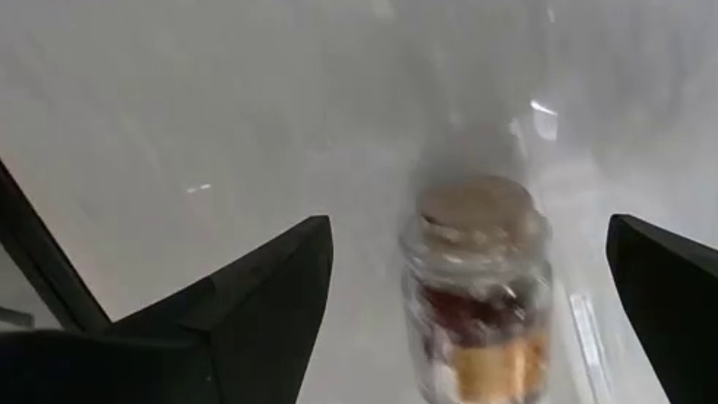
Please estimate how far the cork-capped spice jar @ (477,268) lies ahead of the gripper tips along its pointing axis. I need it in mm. 14
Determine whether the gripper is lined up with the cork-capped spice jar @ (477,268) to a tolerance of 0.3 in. no
